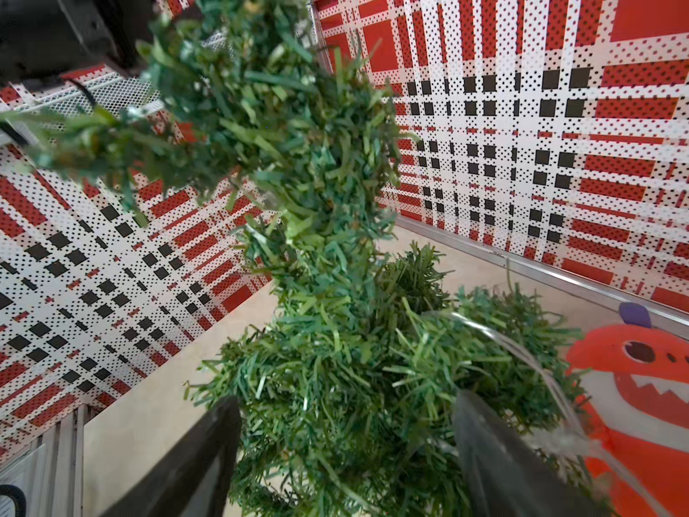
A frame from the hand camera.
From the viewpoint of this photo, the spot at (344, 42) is 565 mm away.
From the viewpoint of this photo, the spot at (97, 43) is 161 mm away.
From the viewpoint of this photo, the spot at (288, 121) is 91 mm away.
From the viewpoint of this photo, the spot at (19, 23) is 149 mm away.
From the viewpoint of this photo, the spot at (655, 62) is 297 mm away.
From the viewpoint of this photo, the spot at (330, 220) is 104 mm away.
